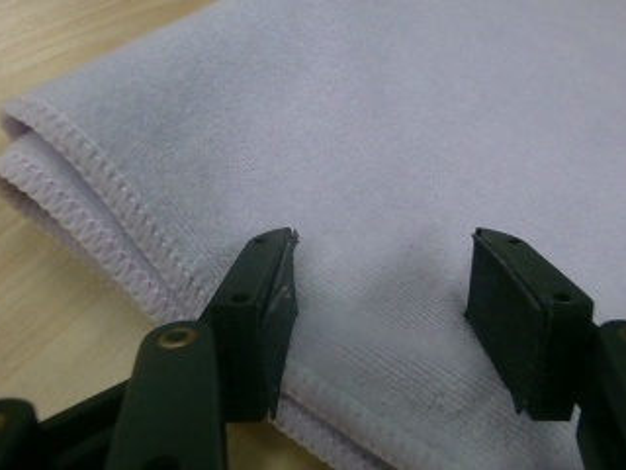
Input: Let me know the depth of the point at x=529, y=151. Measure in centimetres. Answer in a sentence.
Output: Along the camera's viewing axis, the point at x=529, y=151 is 16.1 centimetres out.
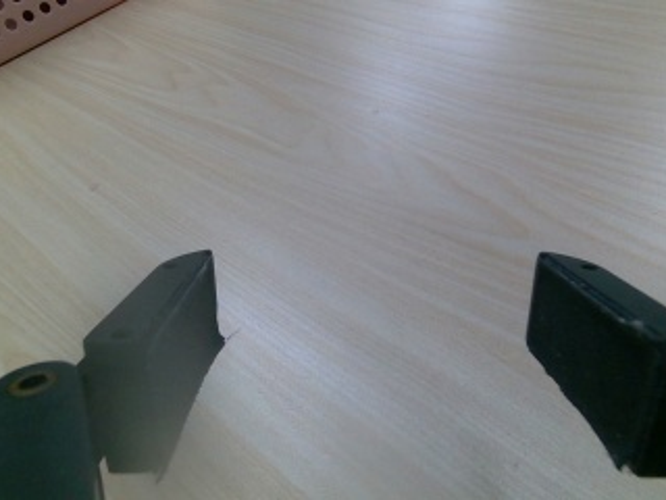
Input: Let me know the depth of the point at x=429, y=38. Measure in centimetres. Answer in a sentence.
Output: Along the camera's viewing axis, the point at x=429, y=38 is 29.8 centimetres out.
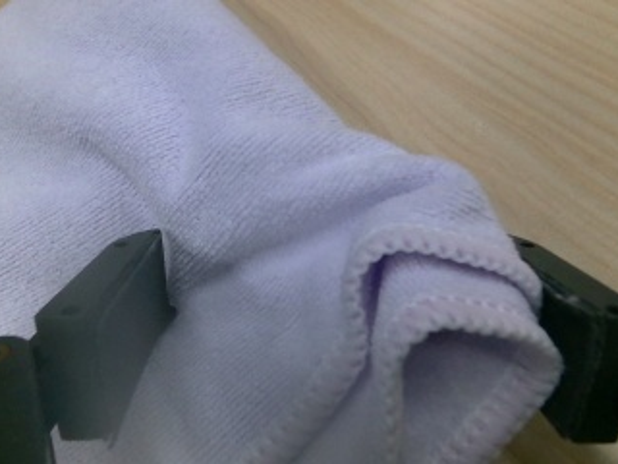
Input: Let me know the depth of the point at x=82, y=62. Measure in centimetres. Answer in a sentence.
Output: Along the camera's viewing axis, the point at x=82, y=62 is 14.3 centimetres out.
